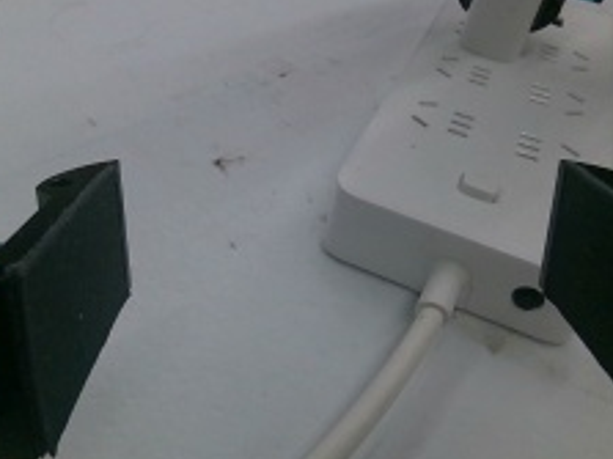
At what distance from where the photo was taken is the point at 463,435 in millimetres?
167

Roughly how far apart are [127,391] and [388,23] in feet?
0.86

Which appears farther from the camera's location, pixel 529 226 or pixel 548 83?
pixel 548 83

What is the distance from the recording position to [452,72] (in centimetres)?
25.0

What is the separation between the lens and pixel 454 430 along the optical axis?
167 millimetres

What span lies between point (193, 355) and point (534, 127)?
5.96 inches

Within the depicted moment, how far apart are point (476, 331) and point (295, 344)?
0.06m

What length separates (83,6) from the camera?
0.31 meters

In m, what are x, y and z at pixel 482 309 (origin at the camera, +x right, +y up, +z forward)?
(0.055, -0.025, 0.192)

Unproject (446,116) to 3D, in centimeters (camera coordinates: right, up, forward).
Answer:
(5.3, 4.3, 22.5)

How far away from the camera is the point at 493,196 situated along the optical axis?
0.19 metres

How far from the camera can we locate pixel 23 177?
213mm

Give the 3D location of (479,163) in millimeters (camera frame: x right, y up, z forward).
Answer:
(59, 23, 206)

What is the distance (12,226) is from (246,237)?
7.8 centimetres

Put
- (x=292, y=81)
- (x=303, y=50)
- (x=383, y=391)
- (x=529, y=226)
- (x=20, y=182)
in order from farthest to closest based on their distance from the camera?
(x=303, y=50), (x=292, y=81), (x=20, y=182), (x=529, y=226), (x=383, y=391)

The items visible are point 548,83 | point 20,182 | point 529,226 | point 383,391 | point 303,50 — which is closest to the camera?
point 383,391

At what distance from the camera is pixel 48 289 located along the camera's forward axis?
0.237 ft

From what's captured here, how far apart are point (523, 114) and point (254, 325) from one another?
0.14 meters

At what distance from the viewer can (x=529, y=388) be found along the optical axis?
18.0 centimetres

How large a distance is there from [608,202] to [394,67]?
23.1cm

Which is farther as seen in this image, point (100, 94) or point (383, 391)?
point (100, 94)

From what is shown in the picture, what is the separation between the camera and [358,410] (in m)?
0.15

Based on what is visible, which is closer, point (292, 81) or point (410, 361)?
point (410, 361)
